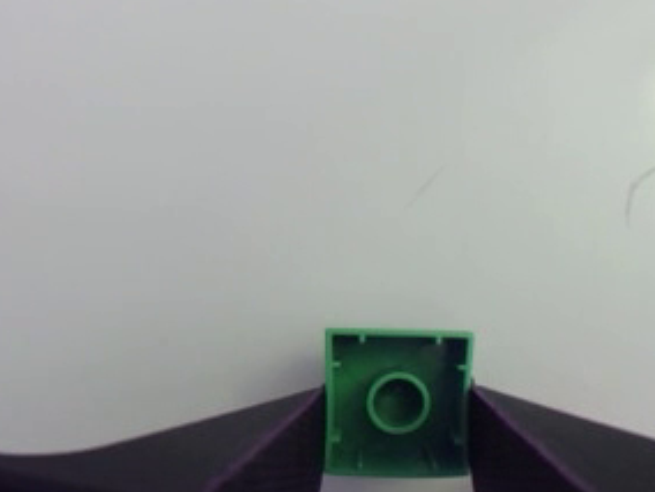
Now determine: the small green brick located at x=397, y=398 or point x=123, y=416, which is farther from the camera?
point x=123, y=416
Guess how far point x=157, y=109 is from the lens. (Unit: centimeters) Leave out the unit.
16.1
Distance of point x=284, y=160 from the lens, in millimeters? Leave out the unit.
151
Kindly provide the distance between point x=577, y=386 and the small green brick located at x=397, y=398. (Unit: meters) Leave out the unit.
0.057
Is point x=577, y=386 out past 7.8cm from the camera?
yes
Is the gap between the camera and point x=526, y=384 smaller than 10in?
yes
